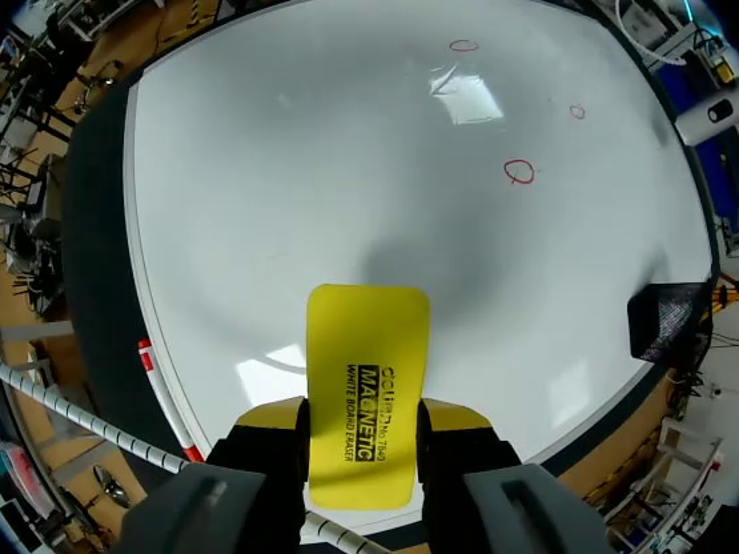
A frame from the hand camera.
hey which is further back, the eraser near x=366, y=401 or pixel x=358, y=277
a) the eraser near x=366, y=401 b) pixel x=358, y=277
b) pixel x=358, y=277
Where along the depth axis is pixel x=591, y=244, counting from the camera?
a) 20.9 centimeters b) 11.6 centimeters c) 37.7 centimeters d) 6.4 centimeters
a) 20.9 centimeters
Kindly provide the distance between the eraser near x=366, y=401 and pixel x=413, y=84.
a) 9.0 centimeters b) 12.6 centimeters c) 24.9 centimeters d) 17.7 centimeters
c) 24.9 centimeters
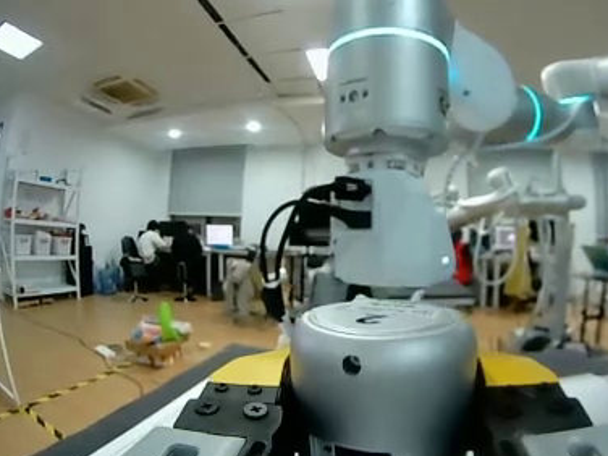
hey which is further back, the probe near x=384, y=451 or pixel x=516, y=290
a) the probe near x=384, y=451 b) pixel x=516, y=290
b) pixel x=516, y=290
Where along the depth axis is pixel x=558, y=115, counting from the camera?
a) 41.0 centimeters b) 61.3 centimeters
a) 41.0 centimeters
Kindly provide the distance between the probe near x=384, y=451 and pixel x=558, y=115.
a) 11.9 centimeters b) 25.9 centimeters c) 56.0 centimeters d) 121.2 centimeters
c) 56.0 centimeters
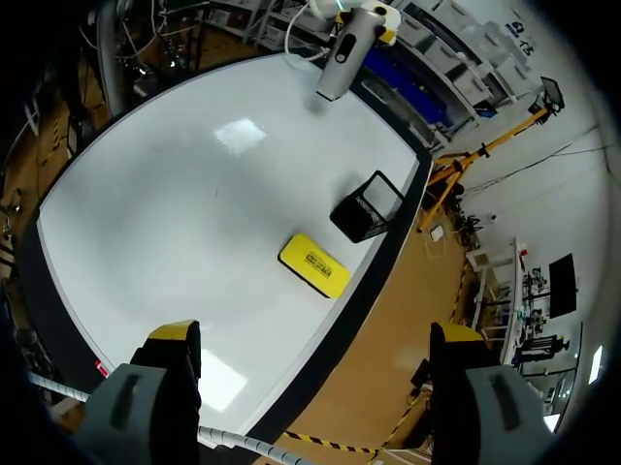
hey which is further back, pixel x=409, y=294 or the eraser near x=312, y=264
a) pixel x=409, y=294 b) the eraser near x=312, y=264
a) pixel x=409, y=294
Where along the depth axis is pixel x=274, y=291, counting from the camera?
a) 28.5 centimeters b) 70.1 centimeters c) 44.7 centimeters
a) 28.5 centimeters
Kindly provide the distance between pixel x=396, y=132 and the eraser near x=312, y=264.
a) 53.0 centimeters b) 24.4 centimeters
a) 53.0 centimeters
